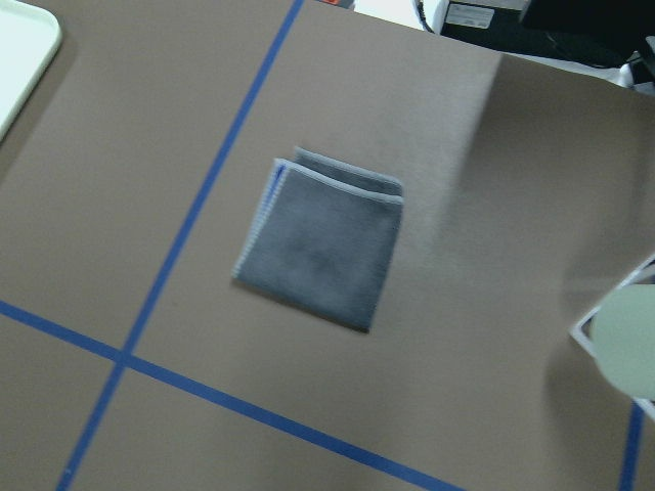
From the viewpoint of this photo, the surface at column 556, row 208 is 41.9 centimetres away.
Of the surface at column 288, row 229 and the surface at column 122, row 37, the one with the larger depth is the surface at column 122, row 37.
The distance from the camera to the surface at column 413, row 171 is 43.5 centimetres.
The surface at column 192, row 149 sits 45.0 centimetres from the camera.
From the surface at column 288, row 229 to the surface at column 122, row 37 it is 28.4 centimetres.
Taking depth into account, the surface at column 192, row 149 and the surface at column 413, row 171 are 20.9 centimetres apart.
